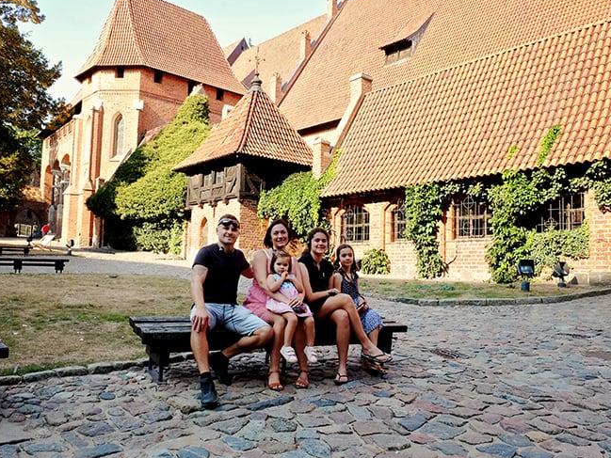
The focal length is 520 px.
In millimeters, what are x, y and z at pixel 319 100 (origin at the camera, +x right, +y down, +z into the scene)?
(766, -7071, 28711)

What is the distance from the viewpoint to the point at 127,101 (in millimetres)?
37218

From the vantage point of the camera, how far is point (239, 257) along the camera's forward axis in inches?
195

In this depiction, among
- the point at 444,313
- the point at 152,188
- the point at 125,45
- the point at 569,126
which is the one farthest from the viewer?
the point at 125,45

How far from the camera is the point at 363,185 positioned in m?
19.1

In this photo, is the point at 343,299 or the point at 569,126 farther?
the point at 569,126

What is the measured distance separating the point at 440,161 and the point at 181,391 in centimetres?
1468

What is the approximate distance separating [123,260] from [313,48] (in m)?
18.4

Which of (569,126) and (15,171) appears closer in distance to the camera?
(569,126)

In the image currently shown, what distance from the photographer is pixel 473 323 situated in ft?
27.8

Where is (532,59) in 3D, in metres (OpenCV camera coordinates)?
(7.51, -5.61, 17.60)

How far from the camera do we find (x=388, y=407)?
4.11m

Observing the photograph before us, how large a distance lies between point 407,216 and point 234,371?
13.5m

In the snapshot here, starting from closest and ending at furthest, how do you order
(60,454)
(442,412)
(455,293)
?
(60,454) → (442,412) → (455,293)

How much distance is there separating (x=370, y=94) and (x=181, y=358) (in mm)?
19613

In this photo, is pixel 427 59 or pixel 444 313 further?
pixel 427 59

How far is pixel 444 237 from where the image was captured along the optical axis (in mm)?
17313

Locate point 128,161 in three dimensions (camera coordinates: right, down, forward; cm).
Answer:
(-1153, -441, 3367)

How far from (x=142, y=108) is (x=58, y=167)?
1723cm

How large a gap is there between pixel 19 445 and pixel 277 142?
20815 mm

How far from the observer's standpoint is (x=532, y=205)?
589 inches

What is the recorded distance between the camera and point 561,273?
13.2 metres

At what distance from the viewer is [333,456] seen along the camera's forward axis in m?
3.14
